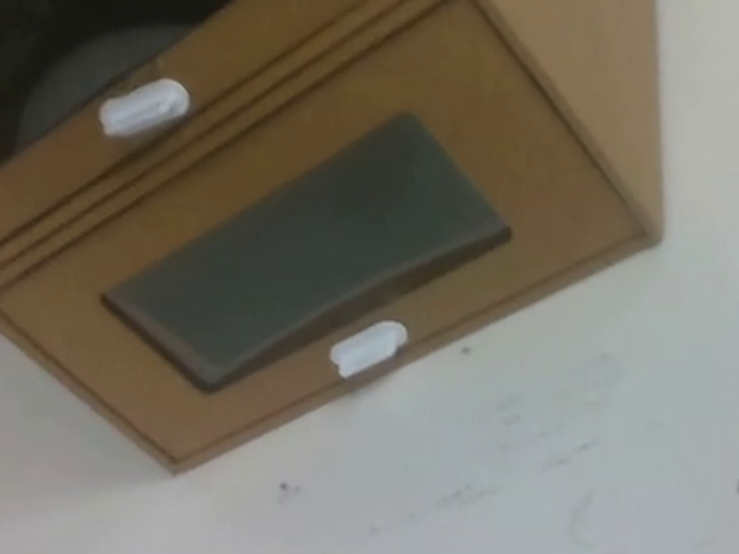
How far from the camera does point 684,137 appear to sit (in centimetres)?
52.4

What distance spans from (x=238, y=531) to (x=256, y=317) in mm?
96

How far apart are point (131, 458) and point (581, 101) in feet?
1.14

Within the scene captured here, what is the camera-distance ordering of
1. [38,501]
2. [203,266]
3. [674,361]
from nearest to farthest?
[674,361] → [203,266] → [38,501]

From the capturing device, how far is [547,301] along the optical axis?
502mm

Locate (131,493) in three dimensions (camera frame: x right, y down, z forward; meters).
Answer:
(-0.126, 0.116, 0.644)

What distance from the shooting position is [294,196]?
1.619 ft

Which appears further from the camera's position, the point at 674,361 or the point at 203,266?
the point at 203,266

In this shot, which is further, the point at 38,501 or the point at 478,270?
the point at 38,501

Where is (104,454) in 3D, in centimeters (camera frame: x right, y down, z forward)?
(-15.5, 10.4, 70.7)

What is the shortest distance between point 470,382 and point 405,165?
0.318 ft

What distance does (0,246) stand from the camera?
0.54 meters

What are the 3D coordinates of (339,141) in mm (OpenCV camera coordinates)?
(-12, -54, 471)

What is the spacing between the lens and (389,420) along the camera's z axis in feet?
1.71

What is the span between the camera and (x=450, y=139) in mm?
463

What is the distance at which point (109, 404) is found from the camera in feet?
1.96

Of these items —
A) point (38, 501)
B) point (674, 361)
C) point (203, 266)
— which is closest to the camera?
point (674, 361)

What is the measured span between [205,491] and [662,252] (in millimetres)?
255

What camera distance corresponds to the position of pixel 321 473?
0.53m

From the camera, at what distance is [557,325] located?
19.14 inches

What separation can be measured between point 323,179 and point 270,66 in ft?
0.18

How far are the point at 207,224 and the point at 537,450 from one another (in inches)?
6.81

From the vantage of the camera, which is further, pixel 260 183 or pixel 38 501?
pixel 38 501
